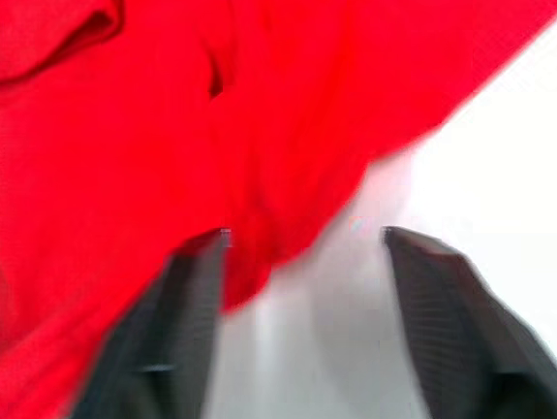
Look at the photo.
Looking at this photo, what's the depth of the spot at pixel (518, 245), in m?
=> Roughly 0.099 metres from the viewpoint.
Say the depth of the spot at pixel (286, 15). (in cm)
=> Approximately 11.6 centimetres.
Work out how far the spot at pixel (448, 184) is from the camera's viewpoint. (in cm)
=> Around 10.4 centimetres.
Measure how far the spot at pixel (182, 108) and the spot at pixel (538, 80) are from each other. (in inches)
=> About 4.1 inches apart.
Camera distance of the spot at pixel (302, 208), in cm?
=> About 10.4 centimetres.
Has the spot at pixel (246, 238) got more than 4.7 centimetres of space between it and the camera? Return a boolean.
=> True
